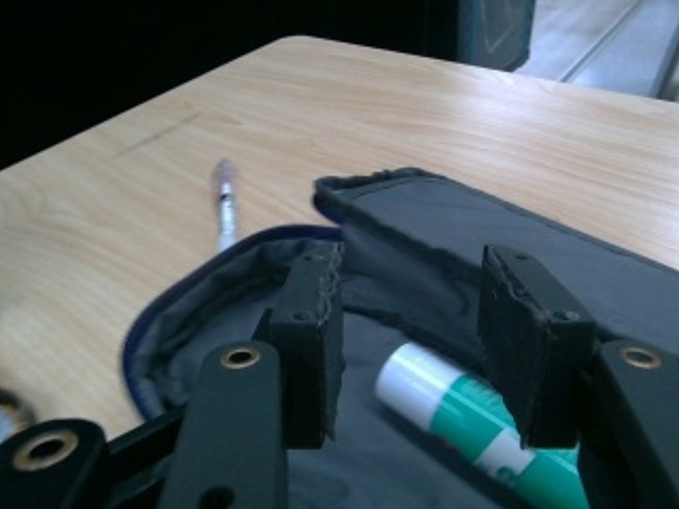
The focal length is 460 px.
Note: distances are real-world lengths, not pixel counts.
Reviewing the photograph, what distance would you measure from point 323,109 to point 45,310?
259 mm

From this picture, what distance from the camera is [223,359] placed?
0.068 m

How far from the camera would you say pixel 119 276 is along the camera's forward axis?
0.924 feet

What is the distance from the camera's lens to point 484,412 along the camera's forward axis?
154 millimetres

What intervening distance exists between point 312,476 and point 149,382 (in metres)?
0.070

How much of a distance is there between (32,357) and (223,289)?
110 mm

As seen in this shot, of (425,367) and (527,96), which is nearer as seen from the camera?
(425,367)

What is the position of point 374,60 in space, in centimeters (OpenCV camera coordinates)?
(3.7, -20.2, 47.7)

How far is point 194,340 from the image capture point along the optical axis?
8.34 inches

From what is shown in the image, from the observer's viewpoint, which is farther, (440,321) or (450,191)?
(450,191)

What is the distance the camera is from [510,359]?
8.0 cm

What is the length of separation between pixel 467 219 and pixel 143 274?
0.621 feet

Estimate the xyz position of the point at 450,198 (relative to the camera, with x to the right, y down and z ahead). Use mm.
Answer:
(61, -31, 248)

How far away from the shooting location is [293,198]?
0.316 meters

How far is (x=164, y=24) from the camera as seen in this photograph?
771mm

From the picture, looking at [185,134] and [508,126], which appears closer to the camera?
[508,126]

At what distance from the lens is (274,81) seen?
46.8 centimetres

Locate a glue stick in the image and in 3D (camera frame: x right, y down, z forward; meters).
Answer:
[476,431], at (0.046, 0.060, 0.152)
